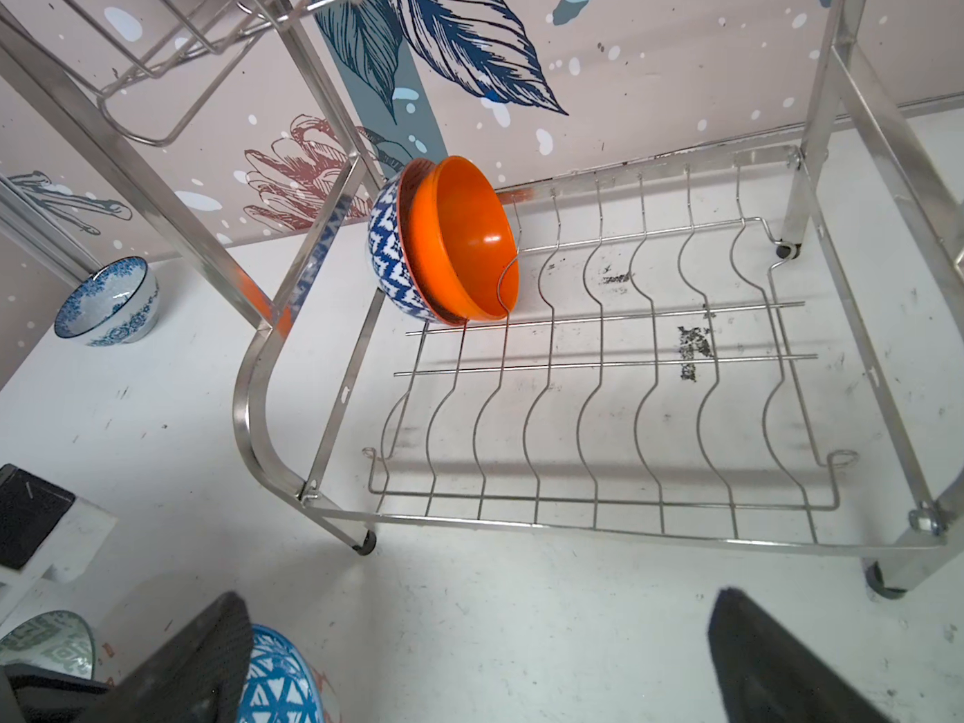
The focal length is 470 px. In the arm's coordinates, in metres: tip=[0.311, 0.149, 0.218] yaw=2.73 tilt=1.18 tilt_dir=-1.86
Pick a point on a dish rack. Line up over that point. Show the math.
Dish rack: at (628, 320)
Going straight down, the gripper lands at: (582, 703)
Offset right in the image: about 0.073 m
Offset up in the image: about 0.236 m
Image right, in the arm's axes = (cos(yaw), sin(yaw)) = (cos(2.73), sin(2.73)) = (-0.916, 0.400)
Image up, in the arm's axes = (-sin(yaw), cos(yaw)) = (-0.400, -0.916)
Move = offset right * image right + offset up * image up = 0.073 * (-0.916, 0.400) + 0.236 * (-0.400, -0.916) = (-0.161, -0.187) m
Target = tip + move = (0.311, 0.149) + (-0.161, -0.187) = (0.150, -0.038) m
Distance to move = sqrt((-0.161)^2 + (-0.187)^2) = 0.247 m
Lined up before moving (within 0.02 m)? 0.247 >= 0.02, so no
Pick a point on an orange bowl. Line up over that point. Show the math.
Orange bowl: at (462, 216)
Going straight down, the gripper lands at: (582, 703)
Offset right in the image: about -0.041 m
Offset up in the image: about 0.290 m
Image right, in the arm's axes = (cos(yaw), sin(yaw)) = (cos(2.73), sin(2.73)) = (-0.916, 0.400)
Image up, in the arm's axes = (-sin(yaw), cos(yaw)) = (-0.400, -0.916)
Move = offset right * image right + offset up * image up = -0.041 * (-0.916, 0.400) + 0.290 * (-0.400, -0.916) = (-0.078, -0.282) m
Target = tip + move = (0.311, 0.149) + (-0.078, -0.282) = (0.233, -0.133) m
Distance to move = sqrt((-0.078)^2 + (-0.282)^2) = 0.293 m
Lined up before moving (within 0.02 m)? 0.293 >= 0.02, so no
